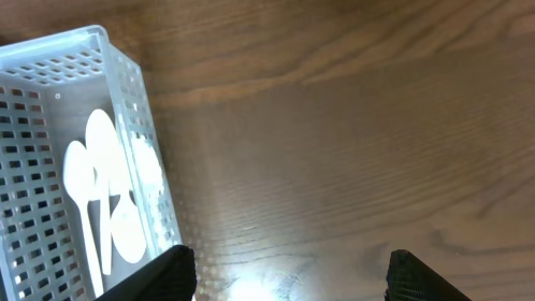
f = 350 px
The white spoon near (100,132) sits 14 in from the camera.
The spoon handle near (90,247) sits 14 in from the camera.
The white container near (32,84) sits 13 in from the camera.
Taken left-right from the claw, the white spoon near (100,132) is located 7 in left.
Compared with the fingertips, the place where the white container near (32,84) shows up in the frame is higher.
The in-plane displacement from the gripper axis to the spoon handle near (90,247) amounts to 8 in left and 7 in down.
